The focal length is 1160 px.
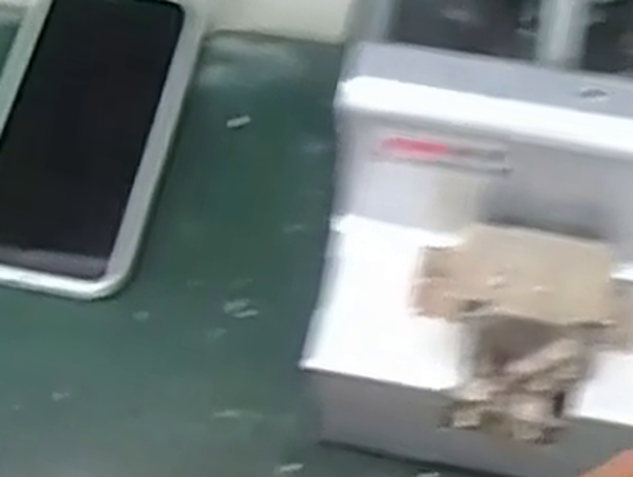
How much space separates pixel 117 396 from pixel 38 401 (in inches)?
1.17

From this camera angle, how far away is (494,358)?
0.366m

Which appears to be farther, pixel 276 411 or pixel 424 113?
pixel 276 411

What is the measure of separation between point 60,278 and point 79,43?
110 millimetres

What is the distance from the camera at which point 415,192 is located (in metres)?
0.403

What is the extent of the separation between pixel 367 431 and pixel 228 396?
0.057 meters

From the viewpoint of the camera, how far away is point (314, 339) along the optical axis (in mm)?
366

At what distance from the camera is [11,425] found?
1.430 ft

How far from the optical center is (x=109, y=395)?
1.461 feet

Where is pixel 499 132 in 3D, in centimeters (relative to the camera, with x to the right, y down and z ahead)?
(5.2, -3.0, 32.9)

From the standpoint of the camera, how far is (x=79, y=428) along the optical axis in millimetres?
440

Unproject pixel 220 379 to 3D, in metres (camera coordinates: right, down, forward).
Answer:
(-0.037, 0.055, 0.452)

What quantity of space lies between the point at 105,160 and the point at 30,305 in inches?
2.70

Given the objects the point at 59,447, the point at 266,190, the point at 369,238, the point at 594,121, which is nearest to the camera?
the point at 594,121

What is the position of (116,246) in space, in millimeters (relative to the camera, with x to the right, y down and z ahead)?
(-81, 3, 469)

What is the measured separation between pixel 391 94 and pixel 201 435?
0.172m

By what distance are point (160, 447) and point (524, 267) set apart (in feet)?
0.545

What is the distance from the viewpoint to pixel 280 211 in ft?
1.591

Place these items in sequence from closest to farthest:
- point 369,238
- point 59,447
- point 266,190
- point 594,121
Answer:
point 594,121 < point 369,238 < point 59,447 < point 266,190

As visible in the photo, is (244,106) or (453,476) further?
(244,106)

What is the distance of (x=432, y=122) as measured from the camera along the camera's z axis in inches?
13.04

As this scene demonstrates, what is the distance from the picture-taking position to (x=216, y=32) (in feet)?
1.679

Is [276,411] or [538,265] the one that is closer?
[538,265]
